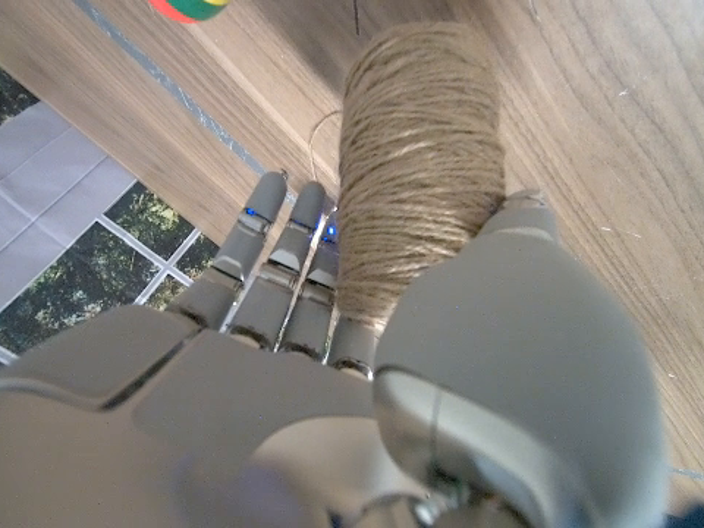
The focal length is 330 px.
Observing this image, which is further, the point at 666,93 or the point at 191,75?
the point at 191,75

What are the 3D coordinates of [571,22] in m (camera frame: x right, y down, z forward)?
(0.107, -0.110, 0.169)

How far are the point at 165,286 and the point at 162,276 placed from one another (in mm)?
16

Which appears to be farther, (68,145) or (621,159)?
(68,145)

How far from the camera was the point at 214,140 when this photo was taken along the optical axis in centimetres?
35.9

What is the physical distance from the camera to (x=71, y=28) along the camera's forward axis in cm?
32.4

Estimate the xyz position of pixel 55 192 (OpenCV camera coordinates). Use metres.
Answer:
(-0.428, -0.094, 0.454)

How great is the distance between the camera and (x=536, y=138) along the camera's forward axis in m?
0.216

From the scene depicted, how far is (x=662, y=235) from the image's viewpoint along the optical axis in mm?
228

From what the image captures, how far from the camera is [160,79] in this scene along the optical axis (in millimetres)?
325

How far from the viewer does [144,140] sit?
1.381 ft

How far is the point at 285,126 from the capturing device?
0.300 m

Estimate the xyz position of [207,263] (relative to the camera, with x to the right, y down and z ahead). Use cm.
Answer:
(-25.3, -0.1, 55.8)

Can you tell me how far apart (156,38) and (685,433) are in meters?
0.671

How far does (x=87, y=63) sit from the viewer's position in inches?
14.00

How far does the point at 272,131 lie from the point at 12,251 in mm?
403

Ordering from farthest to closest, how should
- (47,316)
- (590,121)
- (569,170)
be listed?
(47,316) → (569,170) → (590,121)

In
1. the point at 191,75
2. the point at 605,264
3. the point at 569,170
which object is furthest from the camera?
the point at 191,75

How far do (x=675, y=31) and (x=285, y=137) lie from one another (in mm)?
259

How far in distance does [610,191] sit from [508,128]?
77mm

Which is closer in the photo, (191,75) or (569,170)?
(569,170)

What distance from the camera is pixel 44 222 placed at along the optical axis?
0.442 meters

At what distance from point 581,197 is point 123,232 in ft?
1.893
